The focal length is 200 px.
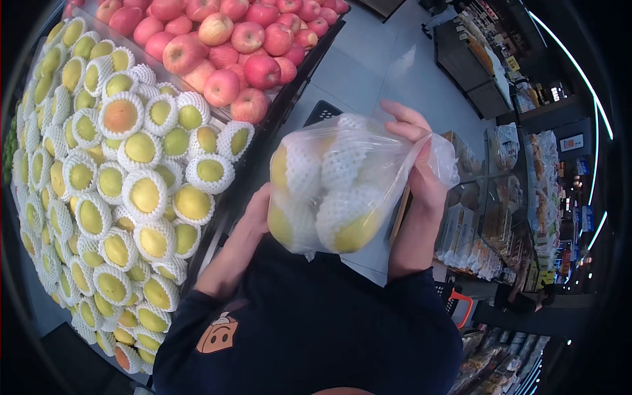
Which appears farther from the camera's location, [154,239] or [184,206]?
[184,206]

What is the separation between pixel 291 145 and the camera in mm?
235

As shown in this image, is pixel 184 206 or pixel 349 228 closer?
pixel 349 228

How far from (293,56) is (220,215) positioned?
1.537 ft

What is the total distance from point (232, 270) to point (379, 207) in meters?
0.29

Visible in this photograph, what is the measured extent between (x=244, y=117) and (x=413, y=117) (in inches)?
13.29

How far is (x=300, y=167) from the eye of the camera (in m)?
0.22

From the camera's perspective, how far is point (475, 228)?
3.295ft

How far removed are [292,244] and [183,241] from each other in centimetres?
24.3

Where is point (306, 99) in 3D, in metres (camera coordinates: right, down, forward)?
(-0.029, -0.698, 1.539)

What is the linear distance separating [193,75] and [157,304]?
505 mm

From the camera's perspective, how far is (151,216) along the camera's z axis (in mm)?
270

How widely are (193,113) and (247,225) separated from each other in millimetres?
259

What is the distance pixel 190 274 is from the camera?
36.8cm

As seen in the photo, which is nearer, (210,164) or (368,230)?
(368,230)

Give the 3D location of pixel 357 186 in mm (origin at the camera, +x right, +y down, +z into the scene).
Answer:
(50, 0, 212)

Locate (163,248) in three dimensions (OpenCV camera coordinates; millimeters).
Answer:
(-272, 116, 292)

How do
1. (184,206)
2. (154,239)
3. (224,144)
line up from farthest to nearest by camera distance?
1. (224,144)
2. (184,206)
3. (154,239)

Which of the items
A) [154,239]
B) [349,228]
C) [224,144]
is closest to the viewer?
[349,228]

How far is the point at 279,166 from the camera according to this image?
24.2 centimetres

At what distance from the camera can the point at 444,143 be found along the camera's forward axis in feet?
0.53

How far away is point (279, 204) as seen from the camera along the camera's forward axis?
0.832 ft

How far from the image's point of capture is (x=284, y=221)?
10.06 inches
